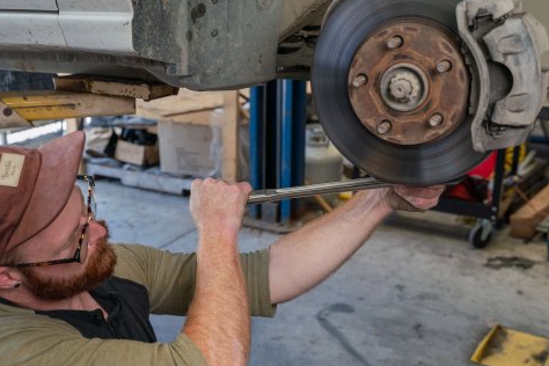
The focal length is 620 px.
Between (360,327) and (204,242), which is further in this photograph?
(360,327)

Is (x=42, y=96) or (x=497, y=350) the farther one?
(x=497, y=350)

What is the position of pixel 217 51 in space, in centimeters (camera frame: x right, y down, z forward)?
(-12, -28, 129)

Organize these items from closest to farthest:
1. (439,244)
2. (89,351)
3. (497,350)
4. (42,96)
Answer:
(89,351) → (42,96) → (497,350) → (439,244)

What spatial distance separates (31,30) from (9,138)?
4.97 m

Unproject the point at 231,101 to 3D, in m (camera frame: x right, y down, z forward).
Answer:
(-0.27, -0.51, 3.85)

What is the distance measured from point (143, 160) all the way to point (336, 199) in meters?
1.50

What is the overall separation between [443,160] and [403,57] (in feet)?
0.65

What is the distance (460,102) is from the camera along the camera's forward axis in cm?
107

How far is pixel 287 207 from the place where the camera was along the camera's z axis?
3956 millimetres

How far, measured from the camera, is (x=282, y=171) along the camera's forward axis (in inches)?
151

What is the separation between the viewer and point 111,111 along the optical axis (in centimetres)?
156

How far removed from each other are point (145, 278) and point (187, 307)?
12 centimetres

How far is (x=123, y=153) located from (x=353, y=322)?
2.70 meters

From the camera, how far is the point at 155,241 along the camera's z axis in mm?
3686

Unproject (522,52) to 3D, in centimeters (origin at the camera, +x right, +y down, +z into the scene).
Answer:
(41, -21, 101)

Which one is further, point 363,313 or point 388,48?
point 363,313

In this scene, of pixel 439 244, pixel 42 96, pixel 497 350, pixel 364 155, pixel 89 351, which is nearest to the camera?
pixel 89 351

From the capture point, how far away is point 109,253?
1161mm

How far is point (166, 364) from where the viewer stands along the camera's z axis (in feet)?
3.05

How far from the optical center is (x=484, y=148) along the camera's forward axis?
1.06 metres

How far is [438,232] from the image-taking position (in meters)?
3.87

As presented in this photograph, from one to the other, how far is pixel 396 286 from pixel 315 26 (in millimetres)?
1882
